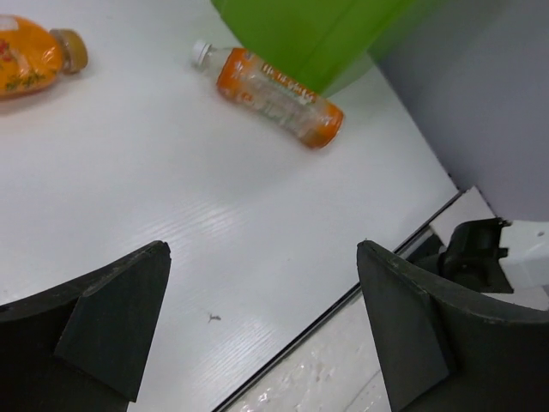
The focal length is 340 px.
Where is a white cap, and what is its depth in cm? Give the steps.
Position in the image: (201, 53)
Endpoints: (193, 63), (204, 41)
Size in the image = √((204 - 193)² + (63 - 41)²) = 25 px
Physical size ≈ 3.1 cm
Depth = focal length × physical size / size in the image = 340 × 3.1 / 25 = 42.2 cm
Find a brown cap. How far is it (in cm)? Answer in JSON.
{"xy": [75, 51], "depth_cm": 34.0}
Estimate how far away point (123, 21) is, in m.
0.423
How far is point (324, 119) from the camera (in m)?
0.448
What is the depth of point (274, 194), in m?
0.440
